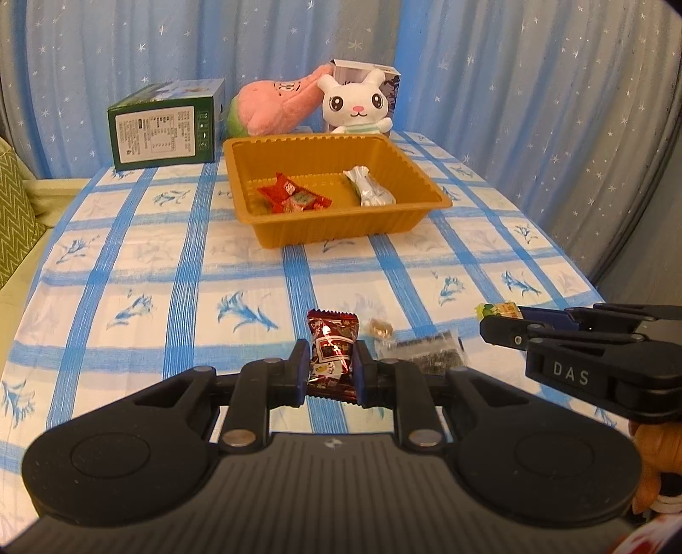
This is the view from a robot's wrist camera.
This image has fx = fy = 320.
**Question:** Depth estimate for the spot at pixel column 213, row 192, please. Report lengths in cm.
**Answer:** 44.1 cm

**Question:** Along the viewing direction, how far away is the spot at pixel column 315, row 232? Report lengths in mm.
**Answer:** 367 mm

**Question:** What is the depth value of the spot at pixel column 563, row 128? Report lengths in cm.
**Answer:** 77.1 cm

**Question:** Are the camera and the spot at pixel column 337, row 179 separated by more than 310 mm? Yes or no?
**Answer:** yes

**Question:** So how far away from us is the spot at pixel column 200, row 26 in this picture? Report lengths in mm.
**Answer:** 616 mm

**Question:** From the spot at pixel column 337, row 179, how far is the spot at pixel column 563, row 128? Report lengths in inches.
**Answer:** 34.2 in

